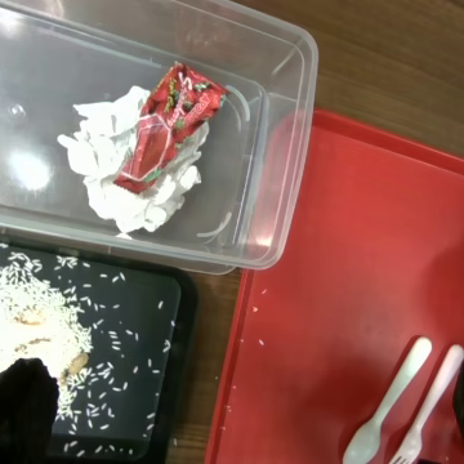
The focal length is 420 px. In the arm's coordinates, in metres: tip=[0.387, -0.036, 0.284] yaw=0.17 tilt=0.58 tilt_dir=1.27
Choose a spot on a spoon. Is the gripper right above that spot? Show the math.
Spoon: at (371, 437)
Spot straight below the gripper: (159, 288)
Offset right in the image ≈ 0.215 m
Offset up in the image ≈ -0.155 m
Image right, in the arm's axes = (cos(yaw), sin(yaw)) = (cos(0.17), sin(0.17)) = (0.986, 0.169)
Image up, in the arm's axes = (-sin(yaw), cos(yaw)) = (-0.169, 0.986)
Move = offset right * image right + offset up * image up = 0.215 * (0.986, 0.169) + (-0.155) * (-0.169, 0.986) = (0.238, -0.116) m
Goal = tip + move = (0.387, -0.036) + (0.238, -0.116) = (0.625, -0.152) m
Length of the move = sqrt(0.238^2 + (-0.116)^2) = 0.265 m
Lined up (within 0.02 m)? 0.265 >= 0.02, so no
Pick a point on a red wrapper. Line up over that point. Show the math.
Red wrapper: at (184, 101)
Spot straight below the gripper: (159, 288)
Offset right in the image ≈ 0.016 m
Offset up in the image ≈ 0.164 m
Image right, in the arm's axes = (cos(yaw), sin(yaw)) = (cos(0.17), sin(0.17)) = (0.986, 0.169)
Image up, in the arm's axes = (-sin(yaw), cos(yaw)) = (-0.169, 0.986)
Move = offset right * image right + offset up * image up = 0.016 * (0.986, 0.169) + 0.164 * (-0.169, 0.986) = (-0.012, 0.164) m
Goal = tip + move = (0.387, -0.036) + (-0.012, 0.164) = (0.375, 0.128) m
Length of the move = sqrt((-0.012)^2 + 0.164^2) = 0.164 m
Already lined up (within 0.02 m)? 0.164 >= 0.02, so no
